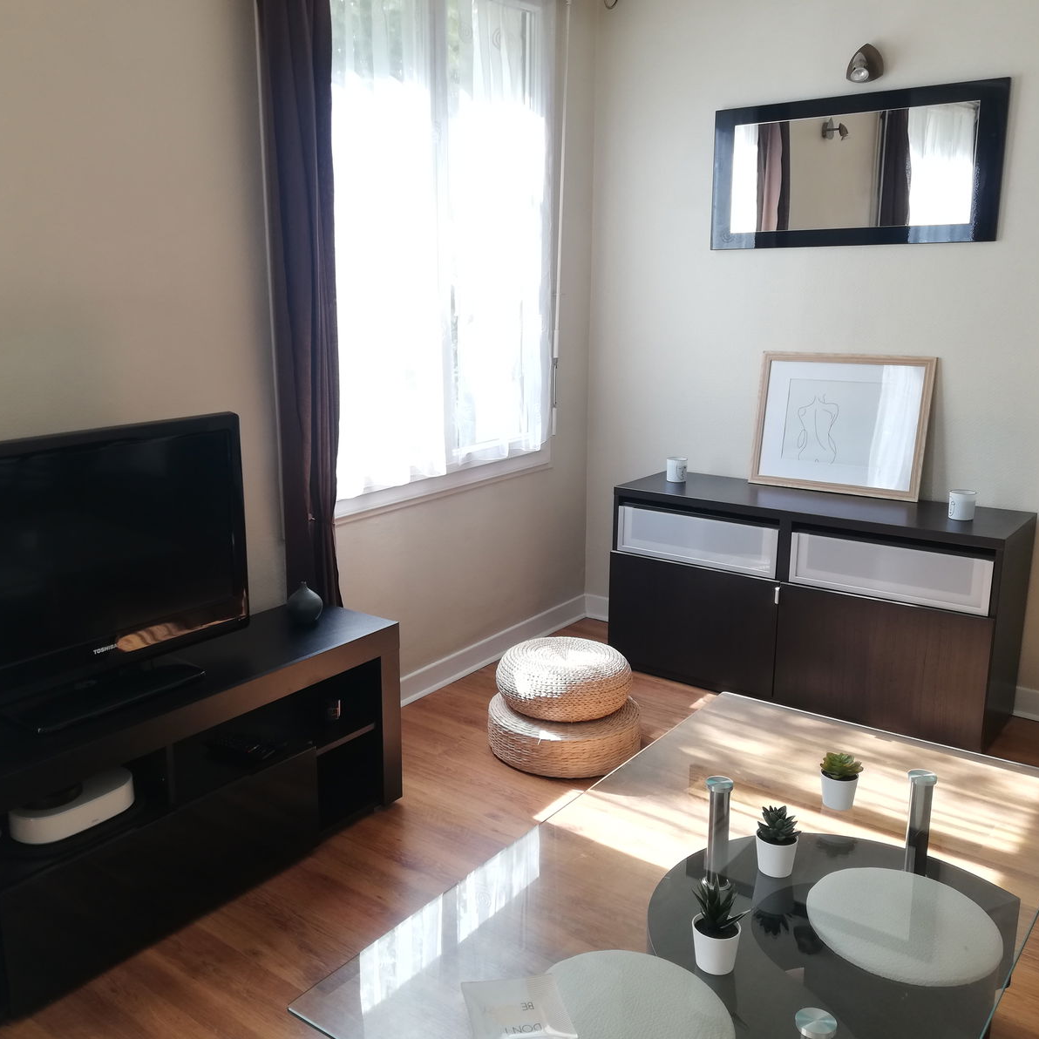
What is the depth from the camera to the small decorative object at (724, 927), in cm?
141.3
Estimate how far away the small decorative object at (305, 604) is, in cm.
265.3
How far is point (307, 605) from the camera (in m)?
2.606
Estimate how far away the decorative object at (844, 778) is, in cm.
183.6
